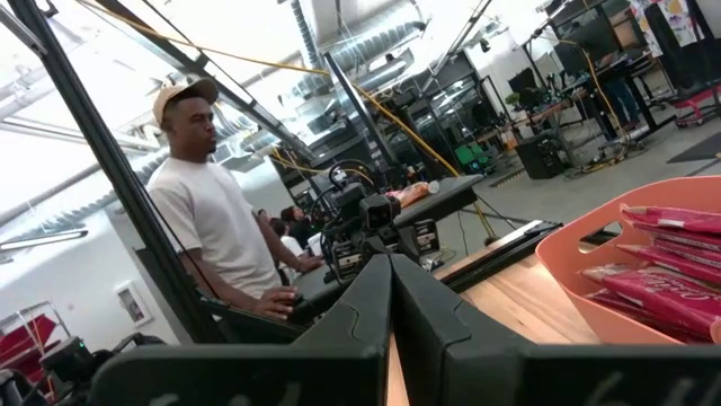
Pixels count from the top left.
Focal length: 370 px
Robot self-check: advance 0.1 m in gripper direction; still short of the red popcorn bag located at column 669, row 293? -> yes
What's the end-effector-frame vertical offset between the gripper's line and the red popcorn bag located at column 669, row 293? I need it in m. A rough figure will do. Answer in a sentence. -> In the eye-in-hand camera, the up/down gap between the gripper's aim and the red popcorn bag located at column 669, row 293 is 0.12 m down.
How much lateral travel brings the tool tip in line with the red popcorn bag located at column 669, row 293? I need it in m. A rough figure will do. Answer in a sentence. -> The left/right displacement of the red popcorn bag located at column 669, row 293 relative to the tool tip is 0.25 m right.
